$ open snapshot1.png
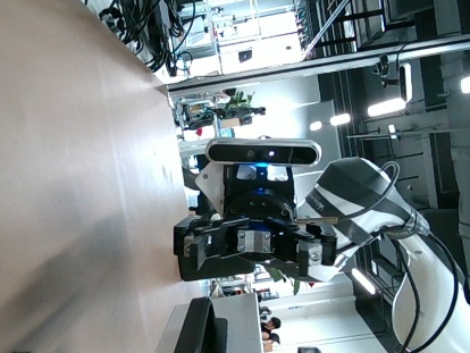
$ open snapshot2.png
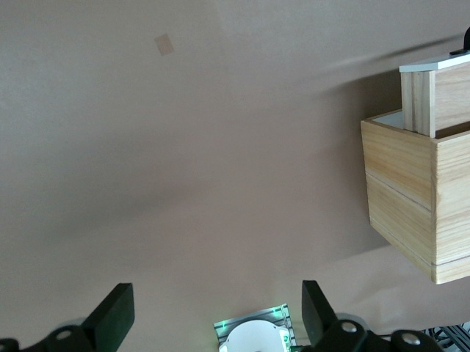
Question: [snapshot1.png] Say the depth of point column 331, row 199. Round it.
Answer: about 25 in

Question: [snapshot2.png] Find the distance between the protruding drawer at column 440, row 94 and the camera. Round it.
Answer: about 17 in

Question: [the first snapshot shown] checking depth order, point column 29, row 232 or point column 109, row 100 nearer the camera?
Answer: point column 29, row 232

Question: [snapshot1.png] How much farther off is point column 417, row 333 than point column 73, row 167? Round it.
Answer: about 6 in

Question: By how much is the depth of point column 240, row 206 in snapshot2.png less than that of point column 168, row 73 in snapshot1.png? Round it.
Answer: 30 in

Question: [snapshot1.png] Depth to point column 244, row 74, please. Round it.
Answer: about 56 in

